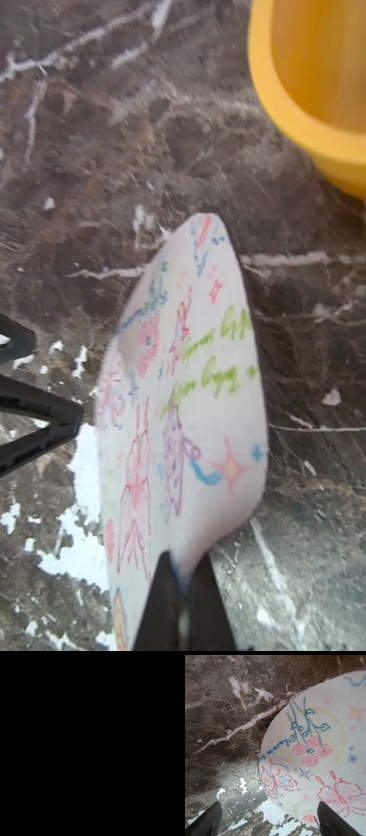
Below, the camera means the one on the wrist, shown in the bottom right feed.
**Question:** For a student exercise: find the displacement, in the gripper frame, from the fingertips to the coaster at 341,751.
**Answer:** 6.2 cm to the right, 4.4 cm up and 1.8 cm forward to get there.

